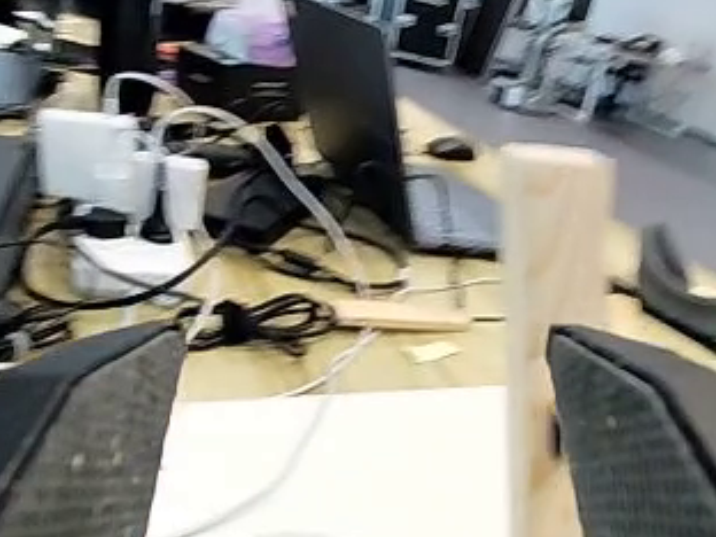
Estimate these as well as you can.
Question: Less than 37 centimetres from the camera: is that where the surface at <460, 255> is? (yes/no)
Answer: No.

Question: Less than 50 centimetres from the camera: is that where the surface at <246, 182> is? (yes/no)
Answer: No.

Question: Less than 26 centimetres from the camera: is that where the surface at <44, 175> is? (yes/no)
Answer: No.

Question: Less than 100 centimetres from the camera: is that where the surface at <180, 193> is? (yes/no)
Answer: Yes.

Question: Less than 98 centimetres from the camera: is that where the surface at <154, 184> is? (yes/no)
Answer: Yes.

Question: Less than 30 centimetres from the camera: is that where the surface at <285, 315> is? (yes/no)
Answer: No.

